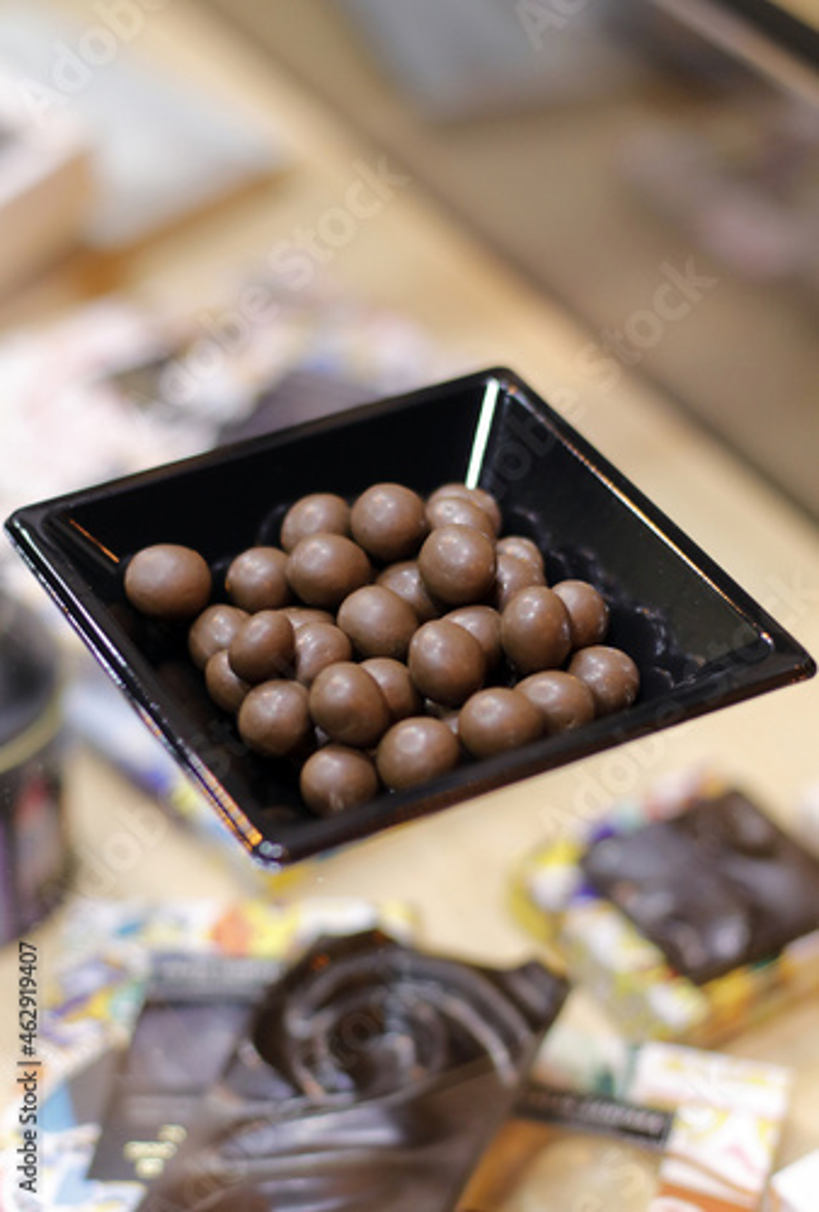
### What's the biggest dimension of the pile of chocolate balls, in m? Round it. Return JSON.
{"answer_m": 0.09}

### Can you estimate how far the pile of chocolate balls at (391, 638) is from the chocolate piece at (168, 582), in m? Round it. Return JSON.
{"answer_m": 0.04}

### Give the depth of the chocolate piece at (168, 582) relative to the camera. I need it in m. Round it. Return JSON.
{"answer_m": 0.42}

